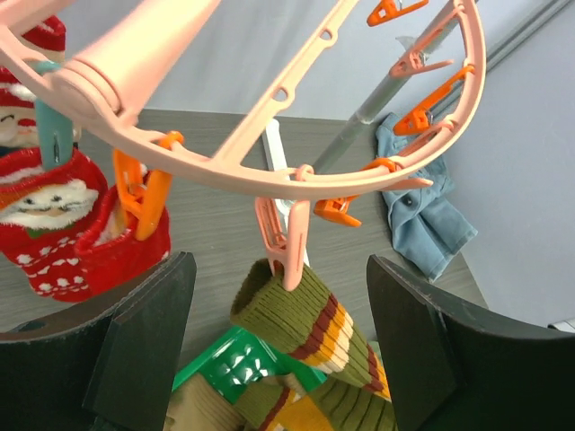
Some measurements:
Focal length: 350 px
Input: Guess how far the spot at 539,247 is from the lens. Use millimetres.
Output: Maybe 714 mm.
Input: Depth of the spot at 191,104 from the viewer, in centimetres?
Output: I'd say 63.0 cm.
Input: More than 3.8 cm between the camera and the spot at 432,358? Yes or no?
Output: Yes.
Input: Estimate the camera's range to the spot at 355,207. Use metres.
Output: Looks like 0.721 m.
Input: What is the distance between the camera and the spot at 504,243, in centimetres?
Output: About 77.3 cm.
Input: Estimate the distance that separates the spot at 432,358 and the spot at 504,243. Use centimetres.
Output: Straight line: 81.9 cm.
